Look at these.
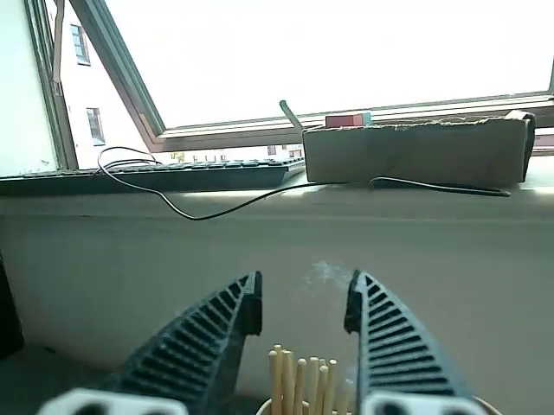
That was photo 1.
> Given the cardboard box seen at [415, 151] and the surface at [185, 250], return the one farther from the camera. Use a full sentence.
Looking at the cardboard box seen at [415, 151] and the surface at [185, 250], the one further back is the surface at [185, 250].
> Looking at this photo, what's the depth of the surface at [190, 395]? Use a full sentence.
The depth of the surface at [190, 395] is 7.8 cm.
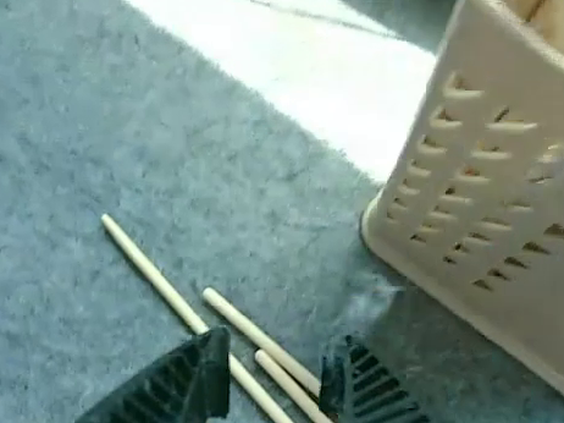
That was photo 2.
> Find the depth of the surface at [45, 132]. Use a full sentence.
In this image, the depth of the surface at [45, 132] is roughly 28.5 cm.
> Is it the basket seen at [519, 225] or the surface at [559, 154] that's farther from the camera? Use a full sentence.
Comparing the surface at [559, 154] and the basket seen at [519, 225], the more distant object is the basket seen at [519, 225].
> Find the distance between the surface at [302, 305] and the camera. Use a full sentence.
The range from the camera to the surface at [302, 305] is 25.4 cm.
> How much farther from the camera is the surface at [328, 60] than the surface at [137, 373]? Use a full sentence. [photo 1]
The additional distance from the camera to the surface at [328, 60], beyond the surface at [137, 373], is 60.4 cm.
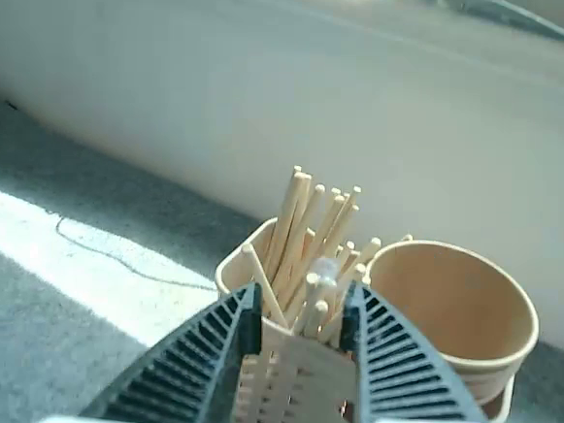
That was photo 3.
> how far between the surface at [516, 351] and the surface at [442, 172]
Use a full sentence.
The surface at [516, 351] and the surface at [442, 172] are 22.4 cm apart.
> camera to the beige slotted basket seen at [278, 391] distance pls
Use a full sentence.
Relative to the camera, the beige slotted basket seen at [278, 391] sits at a depth of 24.1 cm.
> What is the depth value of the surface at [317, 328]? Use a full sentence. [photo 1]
The distance between the lens and the surface at [317, 328] is 43.4 cm.
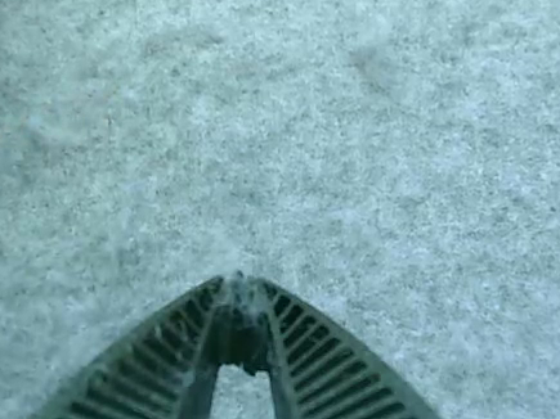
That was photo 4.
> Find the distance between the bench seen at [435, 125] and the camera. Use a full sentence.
The bench seen at [435, 125] lies at roughly 19.1 cm from the camera.
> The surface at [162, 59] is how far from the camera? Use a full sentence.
The depth of the surface at [162, 59] is 19.0 cm.
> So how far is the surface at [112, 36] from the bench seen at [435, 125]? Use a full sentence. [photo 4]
Measured in 3D, the distance from the surface at [112, 36] to the bench seen at [435, 125] is 11.2 cm.
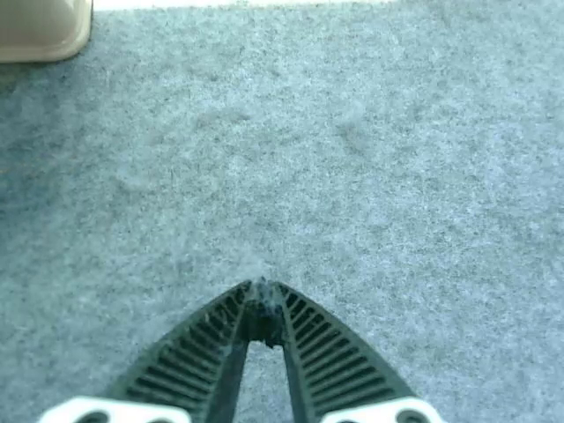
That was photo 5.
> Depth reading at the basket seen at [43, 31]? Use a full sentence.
The z-distance from the camera to the basket seen at [43, 31] is 18.9 cm.
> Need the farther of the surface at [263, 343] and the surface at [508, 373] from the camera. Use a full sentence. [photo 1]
Depth comparison of the surface at [263, 343] and the surface at [508, 373]: the farther is the surface at [263, 343].
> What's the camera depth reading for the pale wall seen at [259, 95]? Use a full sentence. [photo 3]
The pale wall seen at [259, 95] has a depth from the camera of 42.7 cm.
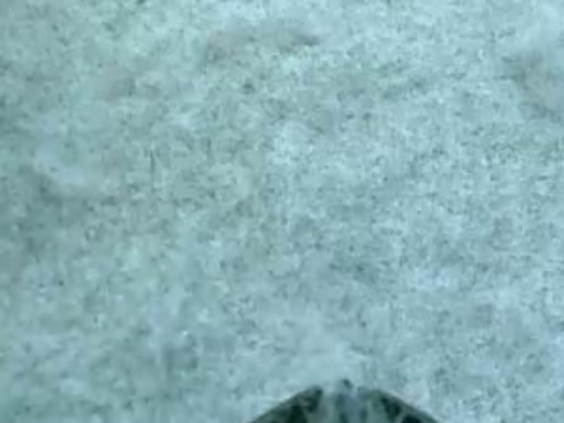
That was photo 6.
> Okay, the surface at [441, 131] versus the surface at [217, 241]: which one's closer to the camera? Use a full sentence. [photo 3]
Of the surface at [217, 241] and the surface at [441, 131], the one nearer the lens is the surface at [441, 131].
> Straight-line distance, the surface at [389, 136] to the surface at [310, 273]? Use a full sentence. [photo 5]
The 3D distance between the surface at [389, 136] and the surface at [310, 273] comes to 8.3 cm.
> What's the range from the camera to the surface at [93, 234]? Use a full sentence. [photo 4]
The surface at [93, 234] sits 16.8 cm from the camera.
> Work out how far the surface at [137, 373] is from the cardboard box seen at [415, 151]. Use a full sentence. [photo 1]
Measured in 3D, the distance from the surface at [137, 373] to the cardboard box seen at [415, 151] is 28.5 cm.
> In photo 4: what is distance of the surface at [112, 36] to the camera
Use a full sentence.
In camera coordinates, the surface at [112, 36] has a depth of 19.2 cm.
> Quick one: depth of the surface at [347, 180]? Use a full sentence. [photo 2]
The image puts the surface at [347, 180] at a depth of 28.4 cm.
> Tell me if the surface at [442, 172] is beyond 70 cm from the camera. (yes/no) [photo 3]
no
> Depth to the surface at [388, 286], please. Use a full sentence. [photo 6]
The distance from the camera to the surface at [388, 286] comes out to 17.4 cm.
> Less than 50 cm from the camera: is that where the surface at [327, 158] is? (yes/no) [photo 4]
yes
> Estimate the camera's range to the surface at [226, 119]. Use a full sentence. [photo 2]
From where the picture was taken, the surface at [226, 119] is about 29.5 cm away.
